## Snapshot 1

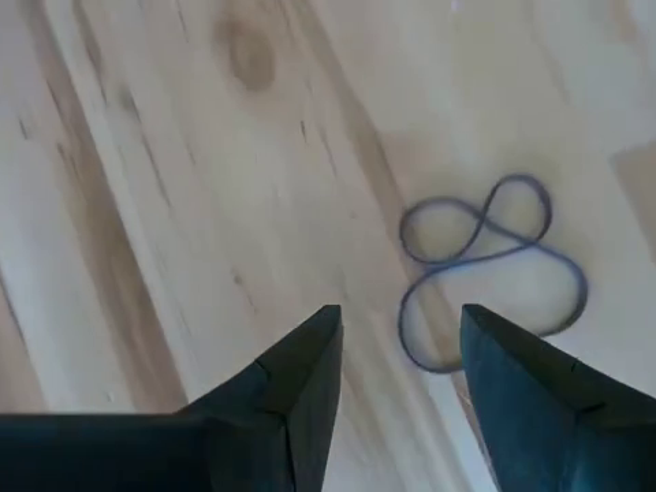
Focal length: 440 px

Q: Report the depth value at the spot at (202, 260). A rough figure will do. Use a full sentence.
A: Along the camera's viewing axis, the spot at (202, 260) is 166 millimeters out.
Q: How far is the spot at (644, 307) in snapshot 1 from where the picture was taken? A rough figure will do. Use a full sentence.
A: The spot at (644, 307) in snapshot 1 appears at a camera distance of 161 millimeters.
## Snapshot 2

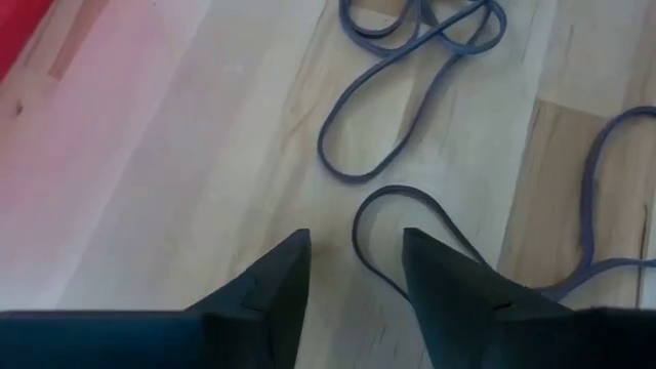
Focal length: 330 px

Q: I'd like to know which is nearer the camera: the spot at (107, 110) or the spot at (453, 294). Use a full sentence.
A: Weighing the spot at (107, 110) against the spot at (453, 294) for camera distance, the nearer is the spot at (453, 294).
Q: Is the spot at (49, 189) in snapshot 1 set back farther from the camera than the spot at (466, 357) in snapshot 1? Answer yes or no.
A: Yes.
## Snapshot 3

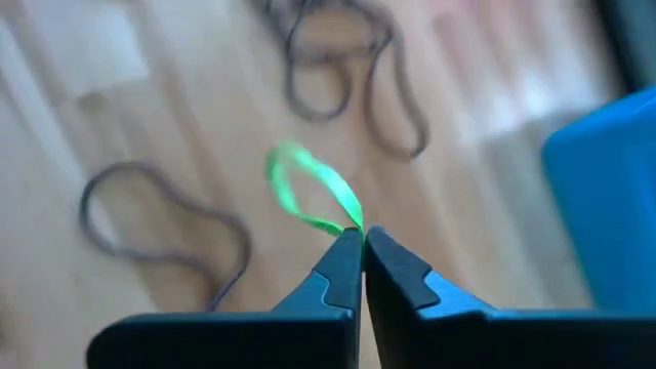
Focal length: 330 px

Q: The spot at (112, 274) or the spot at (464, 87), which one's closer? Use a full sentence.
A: Comparing the spot at (464, 87) with the spot at (112, 274), the nearer to the camera is the spot at (112, 274).
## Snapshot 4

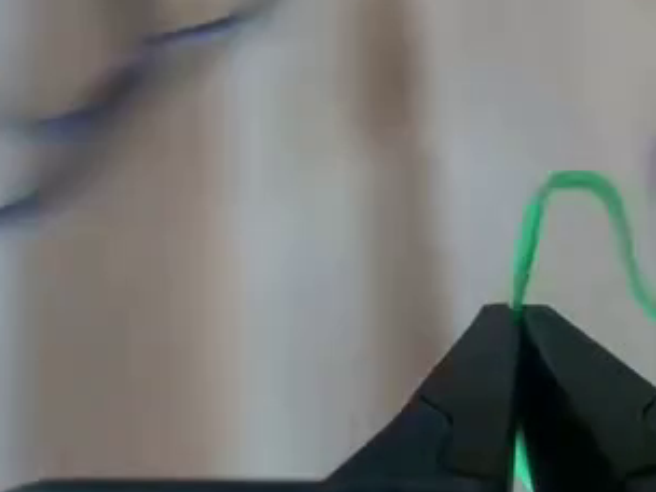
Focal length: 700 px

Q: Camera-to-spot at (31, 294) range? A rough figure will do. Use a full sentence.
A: Looking through the camera, the spot at (31, 294) is about 149 millimeters away.
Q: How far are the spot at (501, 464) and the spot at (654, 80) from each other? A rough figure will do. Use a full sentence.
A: The distance of the spot at (501, 464) from the spot at (654, 80) is about 126 millimeters.
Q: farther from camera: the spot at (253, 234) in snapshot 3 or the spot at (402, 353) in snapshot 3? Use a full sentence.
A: Comparing the spot at (253, 234) in snapshot 3 with the spot at (402, 353) in snapshot 3, the object at greater depth is the spot at (253, 234) in snapshot 3.
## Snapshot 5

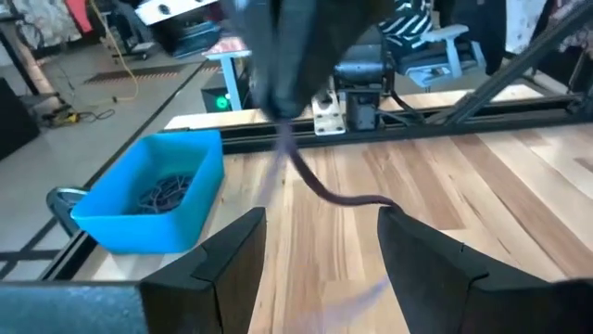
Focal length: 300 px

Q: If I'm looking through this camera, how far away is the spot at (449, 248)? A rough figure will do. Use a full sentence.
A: The estimated depth of the spot at (449, 248) from the camera is 73 millimeters.
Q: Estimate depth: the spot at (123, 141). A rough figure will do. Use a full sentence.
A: The estimated depth of the spot at (123, 141) from the camera is 2643 millimeters.
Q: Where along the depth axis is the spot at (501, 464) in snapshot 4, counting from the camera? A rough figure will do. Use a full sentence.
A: The range from the camera to the spot at (501, 464) in snapshot 4 is 59 millimeters.
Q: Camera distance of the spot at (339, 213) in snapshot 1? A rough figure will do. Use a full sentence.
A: The estimated depth of the spot at (339, 213) in snapshot 1 from the camera is 167 millimeters.
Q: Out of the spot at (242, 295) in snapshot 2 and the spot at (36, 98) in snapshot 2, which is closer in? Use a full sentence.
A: Weighing the spot at (242, 295) in snapshot 2 against the spot at (36, 98) in snapshot 2 for camera distance, the nearer is the spot at (242, 295) in snapshot 2.
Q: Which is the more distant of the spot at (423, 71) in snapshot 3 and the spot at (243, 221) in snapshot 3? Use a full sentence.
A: Given the spot at (423, 71) in snapshot 3 and the spot at (243, 221) in snapshot 3, the farther one from the lens is the spot at (423, 71) in snapshot 3.
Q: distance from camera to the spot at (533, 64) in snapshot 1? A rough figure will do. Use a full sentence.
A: Seen from the camera, the spot at (533, 64) in snapshot 1 lies at a depth of 173 millimeters.
